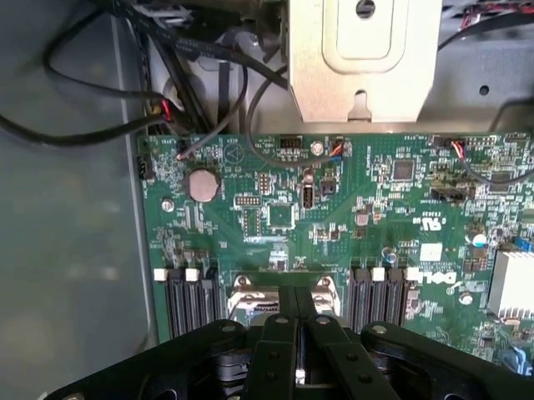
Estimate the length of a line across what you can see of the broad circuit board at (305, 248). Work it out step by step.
Actual size ≈ 23.5 cm
Opposite edges: (149, 248), (517, 248)
Size in the image = 517 − 149 = 368 px
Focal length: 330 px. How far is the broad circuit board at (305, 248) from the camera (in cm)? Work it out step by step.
Depth = focal length × actual size ÷ size in the image = 330 × 23.5 ÷ 368 = 21.1 cm
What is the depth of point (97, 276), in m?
0.17
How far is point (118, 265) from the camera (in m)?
0.19
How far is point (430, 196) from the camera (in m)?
0.20
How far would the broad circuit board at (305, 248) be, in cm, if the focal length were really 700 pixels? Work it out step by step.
Depth = focal length × actual size ÷ size in the image = 700 × 23.5 ÷ 368 = 44.7 cm
